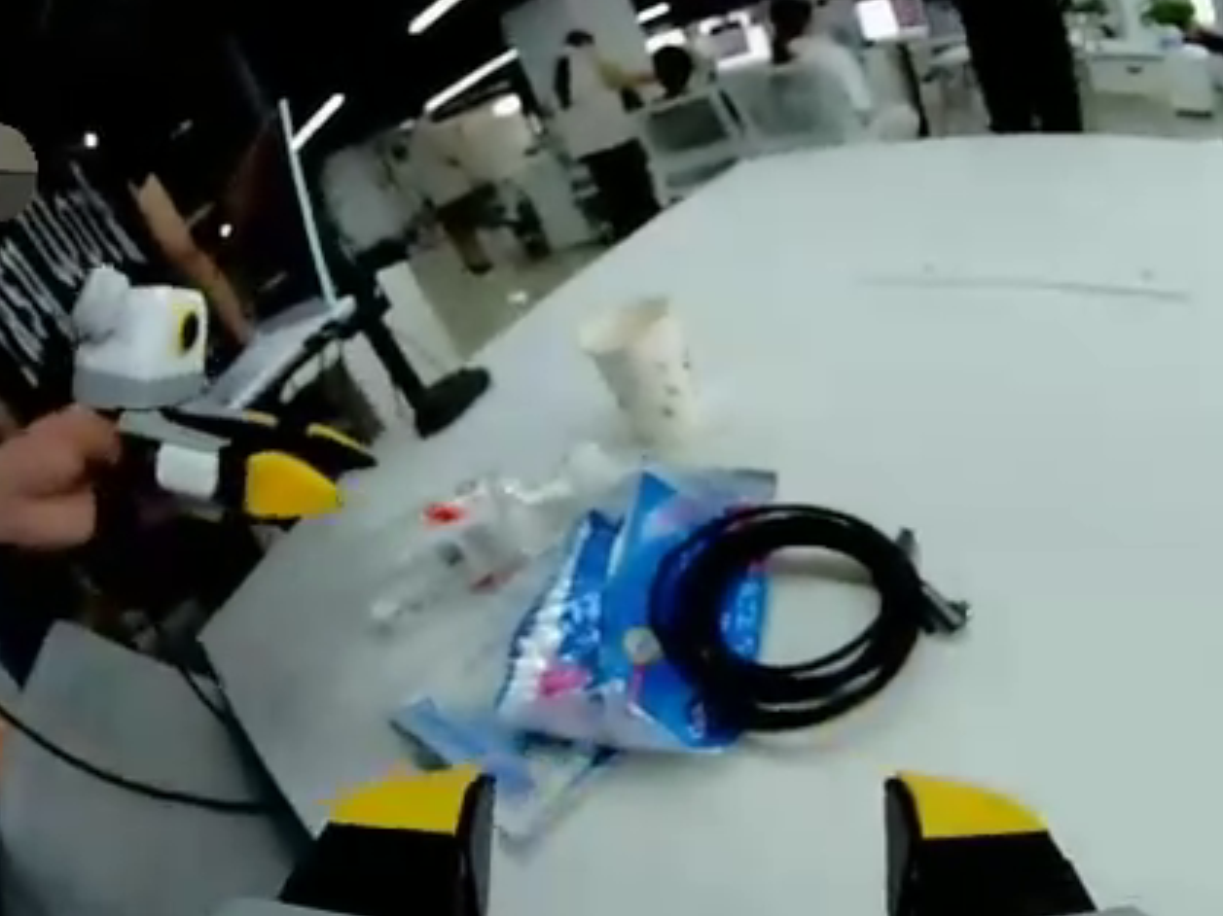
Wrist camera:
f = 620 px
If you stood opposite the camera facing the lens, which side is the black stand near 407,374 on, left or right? Right
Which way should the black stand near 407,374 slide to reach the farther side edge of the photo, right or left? Right
